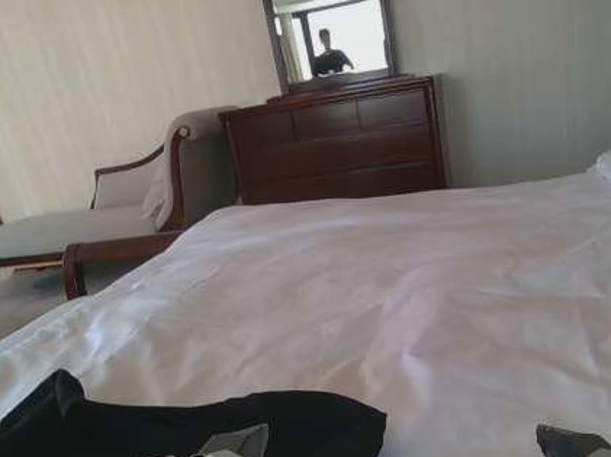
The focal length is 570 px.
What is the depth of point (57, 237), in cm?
334.8
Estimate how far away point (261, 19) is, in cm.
330.3
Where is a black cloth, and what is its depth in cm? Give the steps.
Pixel: (330, 63)
Endpoints: (314, 64), (348, 59)
Apparent size = √((348 − 314)² + (64 − 59)²) = 34 px
Actual size ≈ 20.5 cm
Distance = focal length × actual size / apparent size = 570 × 20.5 / 34 = 343.7 cm
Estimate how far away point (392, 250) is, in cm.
105.1
